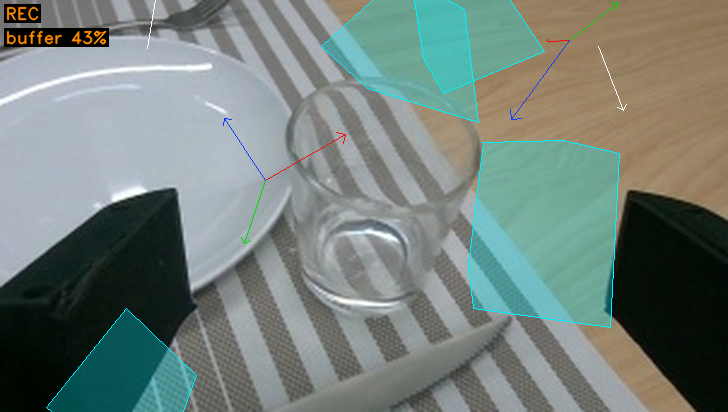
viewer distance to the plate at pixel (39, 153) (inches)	11.4
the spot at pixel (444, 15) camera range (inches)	16.8
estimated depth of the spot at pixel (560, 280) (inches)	10.6
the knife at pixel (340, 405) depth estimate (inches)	8.3
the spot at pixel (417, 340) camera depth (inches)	9.4
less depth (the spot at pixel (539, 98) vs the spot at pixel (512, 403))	spot at pixel (512, 403)
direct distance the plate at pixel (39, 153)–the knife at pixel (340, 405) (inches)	8.6
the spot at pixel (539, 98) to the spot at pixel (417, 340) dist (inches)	8.4
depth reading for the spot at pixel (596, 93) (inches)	14.9
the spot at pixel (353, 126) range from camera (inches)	9.0
